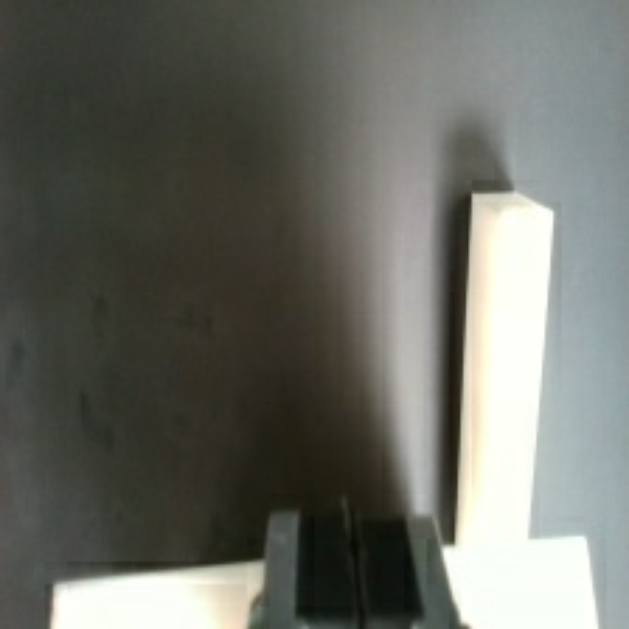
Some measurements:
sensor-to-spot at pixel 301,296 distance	0.202 metres
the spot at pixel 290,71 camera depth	0.187 metres
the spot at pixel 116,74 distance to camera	0.182 metres
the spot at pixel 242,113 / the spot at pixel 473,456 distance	0.136 metres
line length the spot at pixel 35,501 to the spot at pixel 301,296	0.137 metres
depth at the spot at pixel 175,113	0.186 metres
